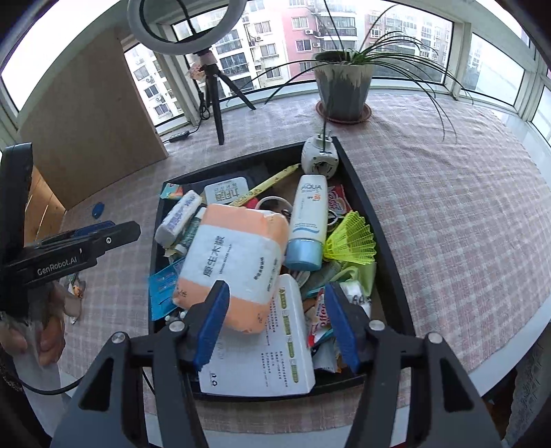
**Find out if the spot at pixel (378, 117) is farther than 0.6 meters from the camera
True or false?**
false

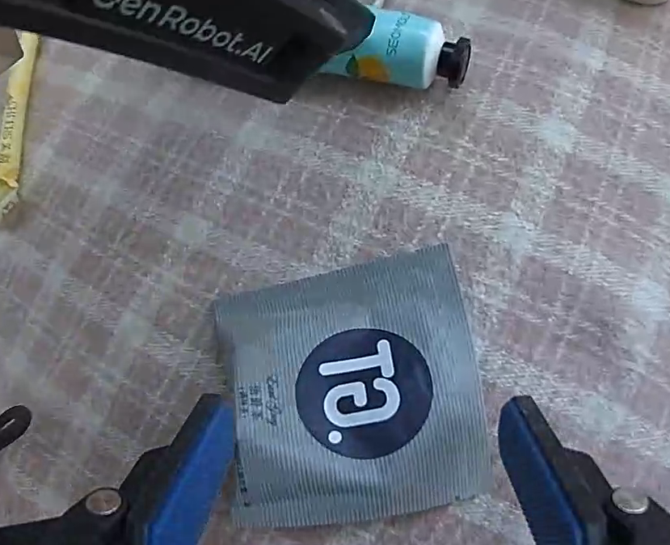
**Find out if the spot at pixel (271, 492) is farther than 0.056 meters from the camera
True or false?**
true

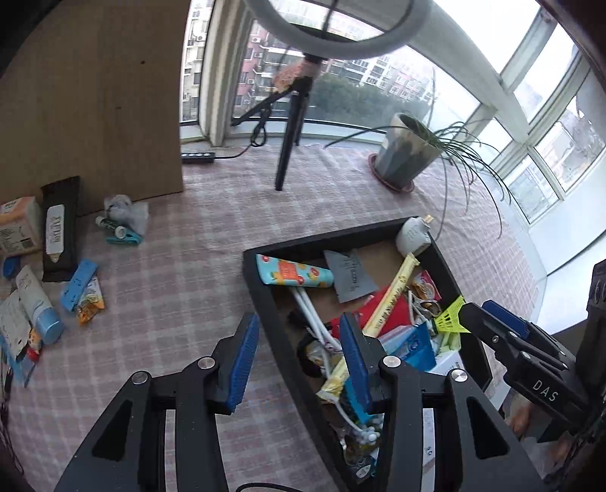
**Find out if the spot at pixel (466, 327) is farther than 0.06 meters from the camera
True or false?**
true

